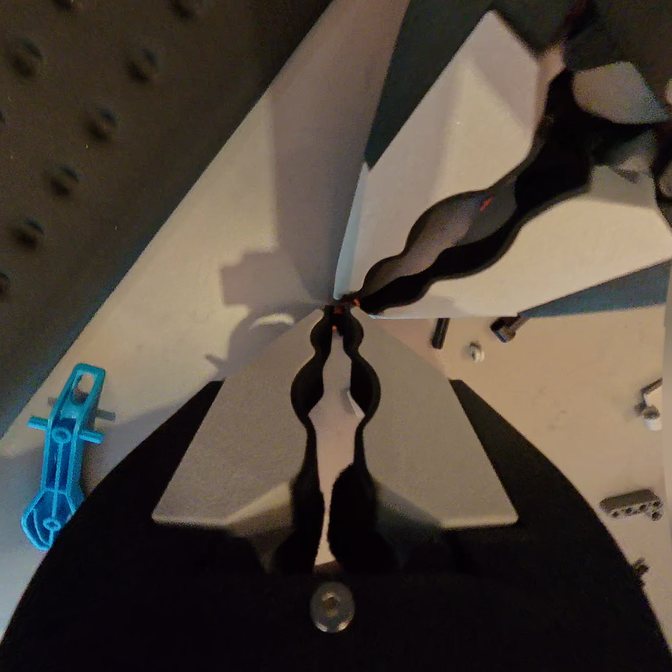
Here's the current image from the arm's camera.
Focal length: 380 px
Compute the depth of pixel (20, 288) in camera coordinates.
The distance from the camera to pixel (20, 288) is 13.1 cm.
Give the 3D distance separating pixel (576, 191) and pixel (454, 148).
A string stretched from pixel (576, 191) to pixel (454, 148) would measure 2.8 cm.
closest to cam between pixel (454, 148) and pixel (129, 103)?
For pixel (454, 148) versus pixel (129, 103), closer to the camera is pixel (454, 148).
Is pixel (66, 73) less than 5 cm from the camera? (yes/no)
No.
Depth estimate for pixel (576, 191), please.
Seen from the camera, pixel (576, 191) lies at a depth of 8.3 cm.
Which one's nearer, pixel (655, 537) or pixel (549, 180)?
Pixel (655, 537) and pixel (549, 180) differ in depth, and the closer of them is pixel (549, 180).
